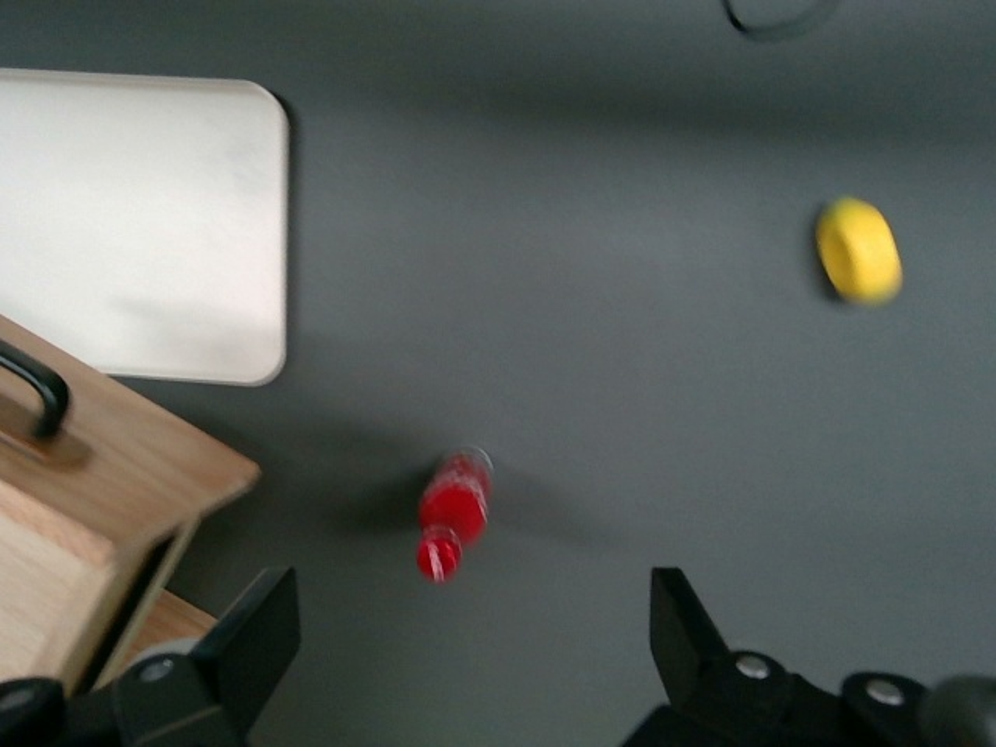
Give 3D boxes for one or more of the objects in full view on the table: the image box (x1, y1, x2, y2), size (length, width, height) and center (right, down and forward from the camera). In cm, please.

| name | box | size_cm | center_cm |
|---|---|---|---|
| red bottle | [417, 448, 493, 584] | [4.8, 4.7, 18.5] | [-3.2, 9.9, 48.7] |

